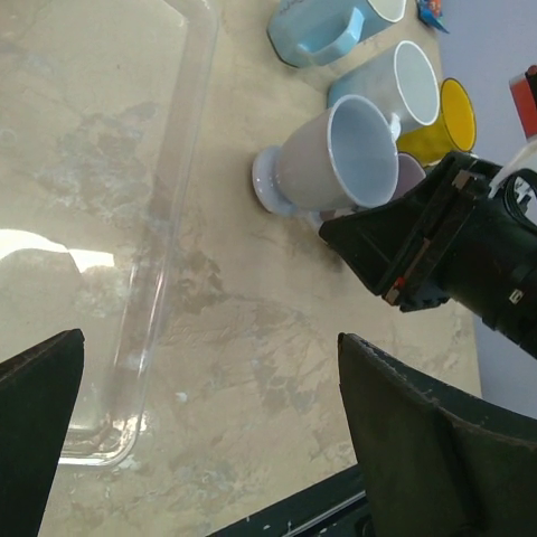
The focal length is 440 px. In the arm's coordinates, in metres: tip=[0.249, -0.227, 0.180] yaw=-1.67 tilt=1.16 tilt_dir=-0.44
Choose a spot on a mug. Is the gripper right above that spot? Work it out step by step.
Mug: pixel (311, 33)
Spot straight below the gripper: (57, 351)
Error right in the picture: about 0.185 m
Error up in the picture: about 0.289 m
Picture right, in the arm's axes = (cos(yaw), sin(yaw)) = (cos(-1.67), sin(-1.67)) = (-0.099, -0.995)
Picture up, in the arm's axes = (-sin(yaw), cos(yaw)) = (0.995, -0.099)
Move = error right * picture right + error up * picture up = 0.185 * (-0.099, -0.995) + 0.289 * (0.995, -0.099) = (0.269, -0.213) m
New position = tip + move = (0.249, -0.227) + (0.269, -0.213) = (0.518, -0.440) m
Length of the move = sqrt(0.269^2 + (-0.213)^2) = 0.343 m
Lined up (within 0.02 m)? 0.343 >= 0.02, so no
